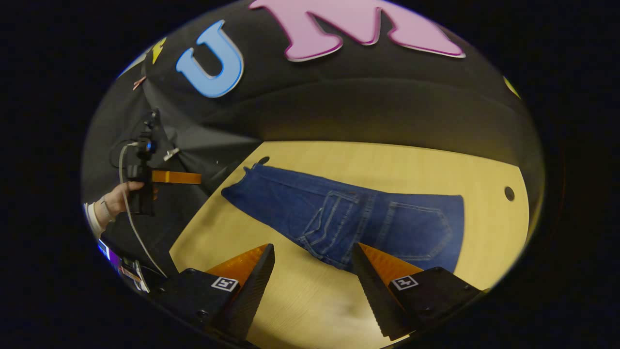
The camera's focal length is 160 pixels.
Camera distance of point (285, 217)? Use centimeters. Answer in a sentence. In this image, the depth of point (285, 217) is roughly 36.3cm.
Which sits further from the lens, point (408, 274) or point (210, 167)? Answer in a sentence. Comparing how far point (210, 167) and point (408, 274) are from the camera, the farther is point (210, 167).
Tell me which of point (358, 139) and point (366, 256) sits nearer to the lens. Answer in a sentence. Looking at point (358, 139) and point (366, 256), what sits nearer the lens is point (366, 256).
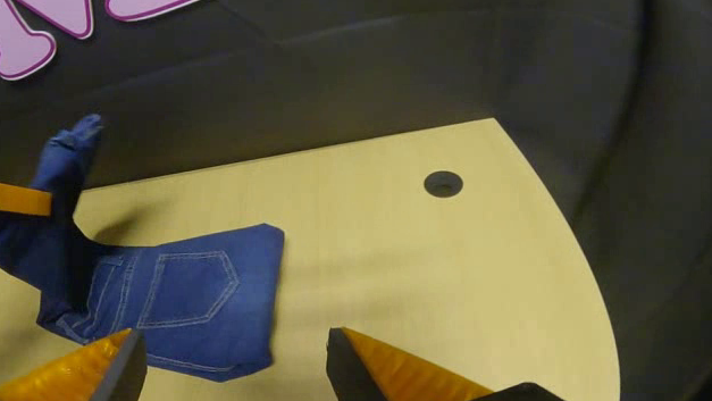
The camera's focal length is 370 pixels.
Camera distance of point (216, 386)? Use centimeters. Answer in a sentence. In this image, the depth of point (216, 386) is roughly 31.3cm.
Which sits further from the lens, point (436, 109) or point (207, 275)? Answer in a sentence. Comparing how far point (207, 275) and point (436, 109) are from the camera, the farther is point (436, 109).
